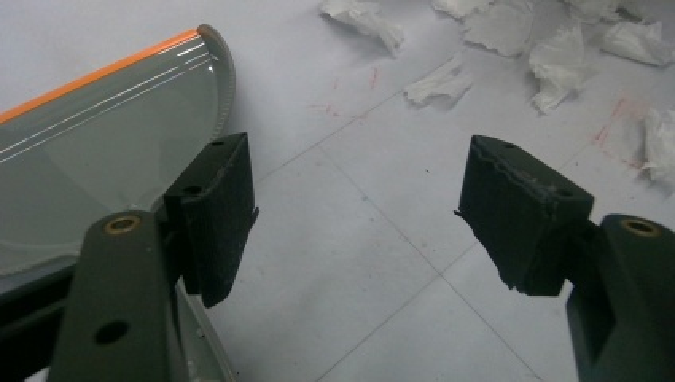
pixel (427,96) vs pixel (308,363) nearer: pixel (308,363)
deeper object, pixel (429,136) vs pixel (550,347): pixel (429,136)
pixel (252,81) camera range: 219 millimeters
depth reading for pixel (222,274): 84 millimeters
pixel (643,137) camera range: 181 millimeters
